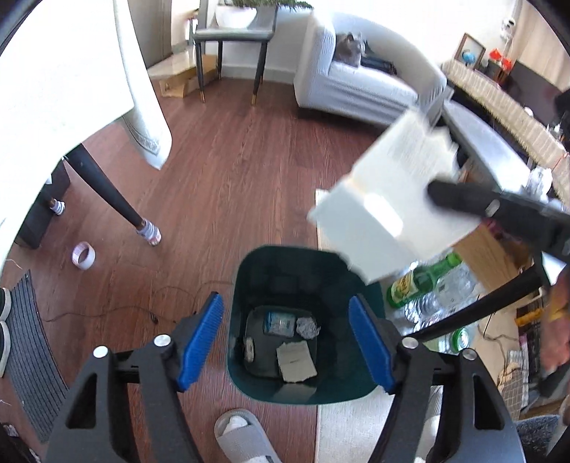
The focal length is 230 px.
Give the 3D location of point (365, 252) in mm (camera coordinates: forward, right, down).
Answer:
(156, 58, 15)

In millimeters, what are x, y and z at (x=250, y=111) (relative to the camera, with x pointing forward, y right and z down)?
(1077, -181, -642)

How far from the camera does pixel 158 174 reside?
740mm

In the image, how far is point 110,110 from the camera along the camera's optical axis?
20.0 centimetres

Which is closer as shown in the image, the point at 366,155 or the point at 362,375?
the point at 366,155

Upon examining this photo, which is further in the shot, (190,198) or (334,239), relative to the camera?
(190,198)

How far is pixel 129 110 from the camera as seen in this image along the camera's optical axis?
0.237m

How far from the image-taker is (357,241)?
0.508 ft

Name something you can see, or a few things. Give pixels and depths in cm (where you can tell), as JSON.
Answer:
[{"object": "paper scrap", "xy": [296, 361], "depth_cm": 45.6}, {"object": "tape roll", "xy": [83, 255]}, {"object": "package", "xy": [390, 215], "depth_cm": 12.7}, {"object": "dark green trash bin", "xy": [246, 274]}]

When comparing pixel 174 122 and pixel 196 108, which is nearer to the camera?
pixel 174 122

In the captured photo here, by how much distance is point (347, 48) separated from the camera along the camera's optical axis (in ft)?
2.271

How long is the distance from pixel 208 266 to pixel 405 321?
0.528 metres

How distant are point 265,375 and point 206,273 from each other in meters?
0.304

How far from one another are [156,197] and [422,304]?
2.788 ft

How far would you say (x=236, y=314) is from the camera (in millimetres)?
327

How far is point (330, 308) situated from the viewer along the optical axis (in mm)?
480

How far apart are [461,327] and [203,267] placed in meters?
0.598

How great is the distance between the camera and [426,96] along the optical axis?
81.3 centimetres
